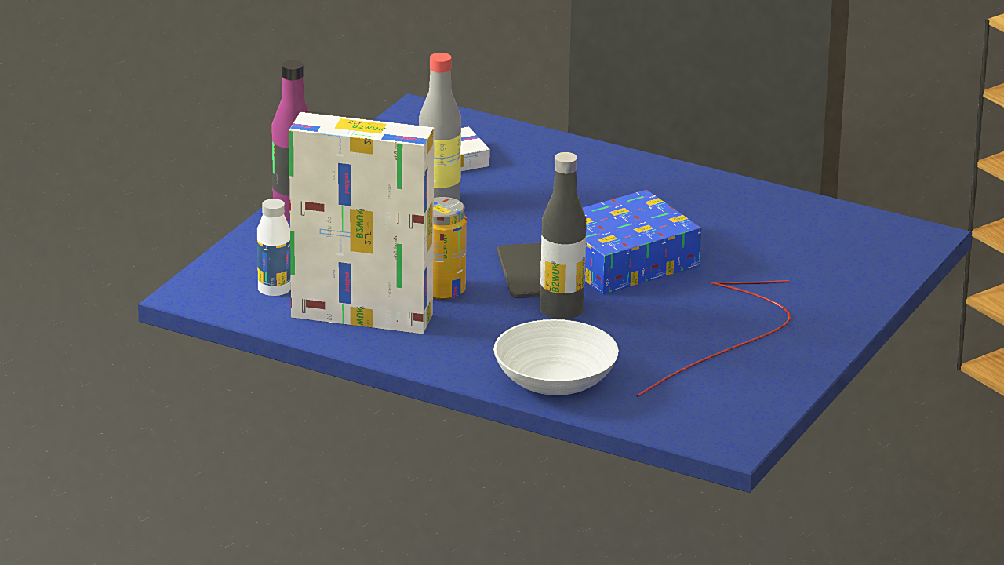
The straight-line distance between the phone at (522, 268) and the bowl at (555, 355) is 0.25 meters.
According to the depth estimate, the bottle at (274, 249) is 5.33 meters from the camera.
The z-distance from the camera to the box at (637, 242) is 5.39 meters.
